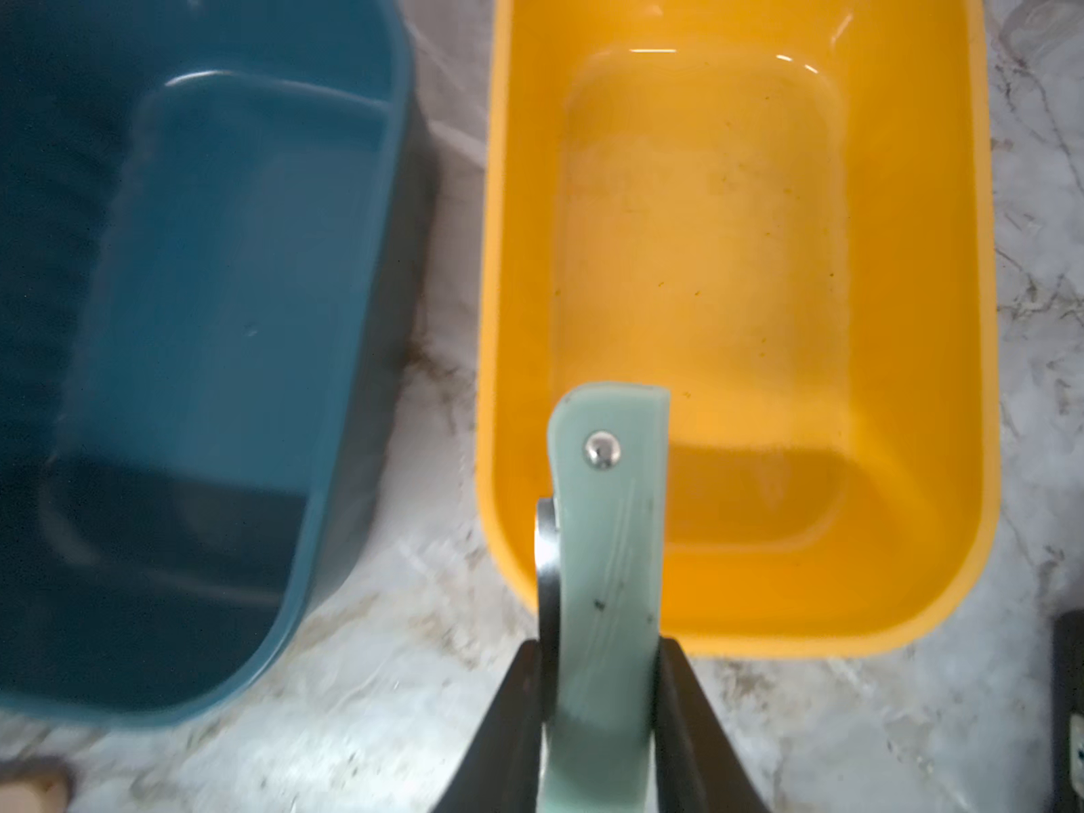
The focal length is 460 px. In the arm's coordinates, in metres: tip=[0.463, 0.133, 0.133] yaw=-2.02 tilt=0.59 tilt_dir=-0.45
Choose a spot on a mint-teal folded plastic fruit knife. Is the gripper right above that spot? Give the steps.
Mint-teal folded plastic fruit knife: at (603, 536)
Spot straight below the gripper: (602, 664)
Gap right in the picture ≈ 0.000 m
Gap up in the picture ≈ 0.027 m
Picture right, in the arm's axes = (cos(yaw), sin(yaw)) = (cos(-2.02), sin(-2.02)) = (-0.434, -0.901)
Picture up, in the arm's axes = (-sin(yaw), cos(yaw)) = (0.901, -0.434)
Move = gap right × picture right + gap up × picture up = 0.000 × (-0.434, -0.901) + 0.027 × (0.901, -0.434) = (0.024, -0.012) m
Target = tip + move = (0.463, 0.133) + (0.024, -0.012) = (0.487, 0.121) m
Distance to move = √(0.024² + (-0.012)²) = 0.027 m
Lined up (within 0.02 m)? 0.027 ≥ 0.02, so no
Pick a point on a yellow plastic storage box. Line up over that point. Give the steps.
Yellow plastic storage box: at (972, 353)
Spot straight below the gripper: (602, 664)
Gap right in the picture ≈ 0.120 m
Gap up in the picture ≈ 0.073 m
Picture right, in the arm's axes = (cos(yaw), sin(yaw)) = (cos(-2.02), sin(-2.02)) = (-0.434, -0.901)
Picture up, in the arm's axes = (-sin(yaw), cos(yaw)) = (0.901, -0.434)
Move = gap right × picture right + gap up × picture up = 0.120 × (-0.434, -0.901) + 0.073 × (0.901, -0.434) = (0.014, -0.140) m
Target = tip + move = (0.463, 0.133) + (0.014, -0.140) = (0.477, -0.007) m
Distance to move = √(0.014² + (-0.140)²) = 0.141 m
Already lined up (within 0.02 m)? 0.141 ≥ 0.02, so no
